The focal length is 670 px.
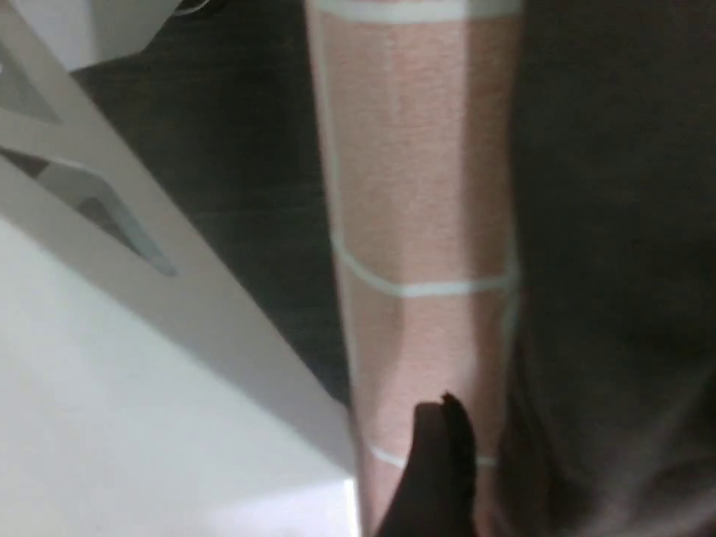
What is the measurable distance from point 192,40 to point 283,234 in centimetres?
25.2

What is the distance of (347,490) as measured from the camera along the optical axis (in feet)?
0.549

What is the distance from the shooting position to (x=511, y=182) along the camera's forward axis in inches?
4.38

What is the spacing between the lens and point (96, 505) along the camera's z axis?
0.169 meters

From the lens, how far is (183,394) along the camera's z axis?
0.551ft

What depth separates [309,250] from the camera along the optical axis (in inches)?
34.81

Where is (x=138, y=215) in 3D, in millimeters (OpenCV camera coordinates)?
(-66, -16, 205)

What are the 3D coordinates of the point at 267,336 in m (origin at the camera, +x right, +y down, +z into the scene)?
(-0.025, 0.019, 0.189)

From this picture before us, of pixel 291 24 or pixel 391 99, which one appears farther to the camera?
pixel 291 24

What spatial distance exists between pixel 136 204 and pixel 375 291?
108 mm

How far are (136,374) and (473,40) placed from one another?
0.116 meters

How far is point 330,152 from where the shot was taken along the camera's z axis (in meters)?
0.126

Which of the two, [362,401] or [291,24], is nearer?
[362,401]

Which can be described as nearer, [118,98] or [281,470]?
[281,470]

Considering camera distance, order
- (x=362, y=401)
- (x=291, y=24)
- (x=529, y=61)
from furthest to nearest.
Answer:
(x=291, y=24) > (x=362, y=401) > (x=529, y=61)

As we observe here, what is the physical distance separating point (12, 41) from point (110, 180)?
90mm

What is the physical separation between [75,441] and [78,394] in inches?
0.46

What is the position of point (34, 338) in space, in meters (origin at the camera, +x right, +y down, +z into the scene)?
(-0.081, 0.018, 0.171)

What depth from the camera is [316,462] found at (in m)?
0.167

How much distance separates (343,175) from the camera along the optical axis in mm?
123

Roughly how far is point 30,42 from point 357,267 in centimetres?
19.9

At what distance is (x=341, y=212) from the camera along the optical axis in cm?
12.9

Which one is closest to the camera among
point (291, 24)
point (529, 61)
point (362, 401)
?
point (529, 61)
